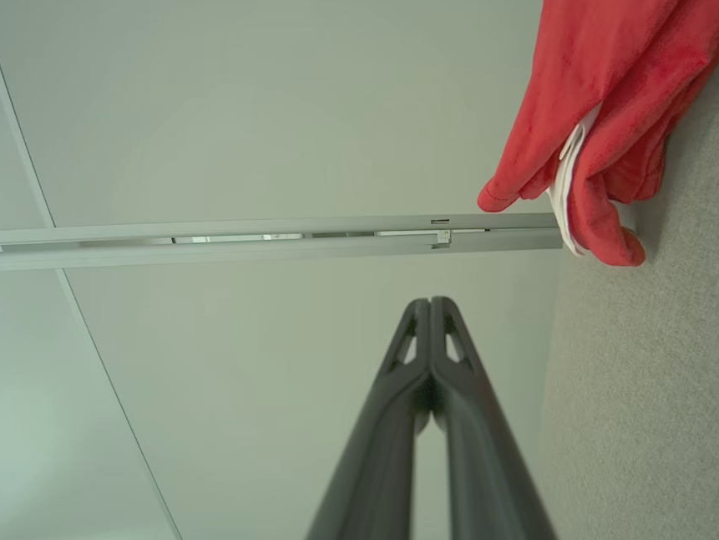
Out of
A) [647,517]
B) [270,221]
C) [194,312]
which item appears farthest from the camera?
[194,312]

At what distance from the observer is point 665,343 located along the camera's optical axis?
0.189 metres

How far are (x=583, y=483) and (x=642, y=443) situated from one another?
10.8 centimetres

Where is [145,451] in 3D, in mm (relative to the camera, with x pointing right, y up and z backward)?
(-439, -377, -905)

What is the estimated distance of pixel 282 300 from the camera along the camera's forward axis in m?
0.727

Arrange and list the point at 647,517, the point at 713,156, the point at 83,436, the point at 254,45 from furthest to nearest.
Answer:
the point at 83,436 > the point at 254,45 > the point at 647,517 > the point at 713,156

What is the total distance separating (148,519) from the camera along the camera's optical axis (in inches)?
39.24

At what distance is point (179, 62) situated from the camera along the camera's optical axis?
0.578 m

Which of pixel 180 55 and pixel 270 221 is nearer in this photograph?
pixel 180 55

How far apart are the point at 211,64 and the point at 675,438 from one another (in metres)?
0.635

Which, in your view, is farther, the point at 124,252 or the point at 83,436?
the point at 83,436

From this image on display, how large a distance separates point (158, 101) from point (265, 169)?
16.2 centimetres

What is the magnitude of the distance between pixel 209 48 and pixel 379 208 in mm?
308

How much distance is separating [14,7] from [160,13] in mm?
191

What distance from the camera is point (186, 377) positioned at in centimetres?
81.6

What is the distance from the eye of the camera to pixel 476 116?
568 millimetres

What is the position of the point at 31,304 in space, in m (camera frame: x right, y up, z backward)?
(-0.563, -0.060, -0.776)

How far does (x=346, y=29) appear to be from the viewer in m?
0.540

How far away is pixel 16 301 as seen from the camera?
0.775 meters

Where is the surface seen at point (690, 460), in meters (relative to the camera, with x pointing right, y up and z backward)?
(0.158, -0.091, -0.173)

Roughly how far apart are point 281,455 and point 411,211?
0.593 m

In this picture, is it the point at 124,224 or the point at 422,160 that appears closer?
the point at 422,160

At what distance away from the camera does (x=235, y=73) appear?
1.892ft
